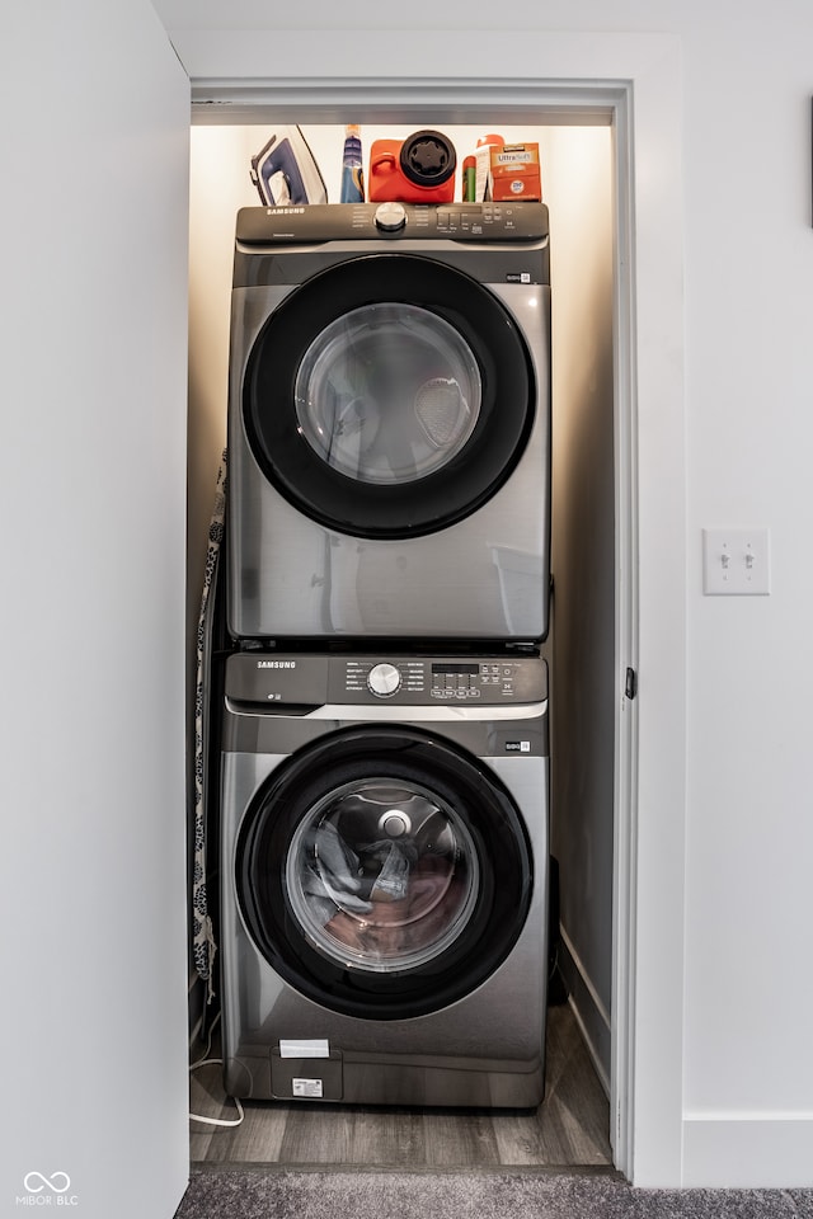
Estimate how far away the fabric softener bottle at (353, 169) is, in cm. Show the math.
Opposite edges: (352, 125), (352, 203)
Physical size ~ 17.9 cm
Apparent size = 203 - 125 = 78 px
Focal length ~ 830 px
Distance from the camera = focal length * physical size / apparent size = 830 * 17.9 / 78 = 190.5 cm
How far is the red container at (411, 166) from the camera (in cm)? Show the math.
Opposite edges: (368, 166), (456, 166)
Physical size ~ 18.9 cm
Apparent size = 456 - 368 = 88 px
Distance from the camera = focal length * physical size / apparent size = 830 * 18.9 / 88 = 178.3 cm
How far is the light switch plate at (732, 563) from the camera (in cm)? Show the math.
Opposite edges: (702, 563), (770, 563)
Physical size ~ 12.2 cm
Apparent size = 770 - 702 = 68 px
Distance from the camera = focal length * physical size / apparent size = 830 * 12.2 / 68 = 148.9 cm
